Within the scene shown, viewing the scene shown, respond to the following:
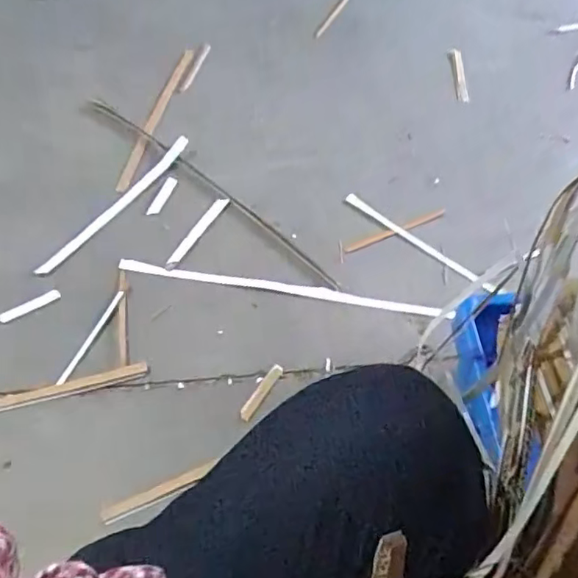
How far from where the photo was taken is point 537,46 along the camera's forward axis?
104.3 centimetres

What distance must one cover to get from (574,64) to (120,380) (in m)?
0.94

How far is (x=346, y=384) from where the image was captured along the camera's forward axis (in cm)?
35.4

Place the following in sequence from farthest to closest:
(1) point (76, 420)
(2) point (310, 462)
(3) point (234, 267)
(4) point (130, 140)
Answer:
1. (4) point (130, 140)
2. (3) point (234, 267)
3. (1) point (76, 420)
4. (2) point (310, 462)

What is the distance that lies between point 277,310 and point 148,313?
7.10 inches

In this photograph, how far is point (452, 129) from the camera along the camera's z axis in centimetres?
102.3

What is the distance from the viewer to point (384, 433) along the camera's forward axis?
1.215 ft

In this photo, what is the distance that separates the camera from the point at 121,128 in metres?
0.97

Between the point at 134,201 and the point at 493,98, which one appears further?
the point at 493,98

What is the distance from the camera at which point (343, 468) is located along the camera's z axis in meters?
0.38

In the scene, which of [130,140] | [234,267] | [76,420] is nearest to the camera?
[76,420]

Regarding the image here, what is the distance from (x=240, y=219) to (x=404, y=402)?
1.773ft

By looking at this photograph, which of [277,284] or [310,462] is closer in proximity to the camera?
[310,462]

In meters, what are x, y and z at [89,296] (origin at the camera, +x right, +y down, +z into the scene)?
(-0.297, 0.012, 0.863)

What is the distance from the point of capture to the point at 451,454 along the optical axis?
37.3 centimetres

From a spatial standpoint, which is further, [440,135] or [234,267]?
[440,135]

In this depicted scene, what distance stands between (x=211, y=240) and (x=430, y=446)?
0.54 meters

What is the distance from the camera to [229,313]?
80.1cm

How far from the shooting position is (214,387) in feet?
2.47

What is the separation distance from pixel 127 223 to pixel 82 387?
26.0 cm

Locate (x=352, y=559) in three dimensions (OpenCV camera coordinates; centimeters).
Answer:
(4.3, 18.2, 39.0)

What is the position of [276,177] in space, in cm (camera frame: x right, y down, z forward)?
(-2.4, -20.5, 106.5)

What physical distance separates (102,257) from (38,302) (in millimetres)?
109
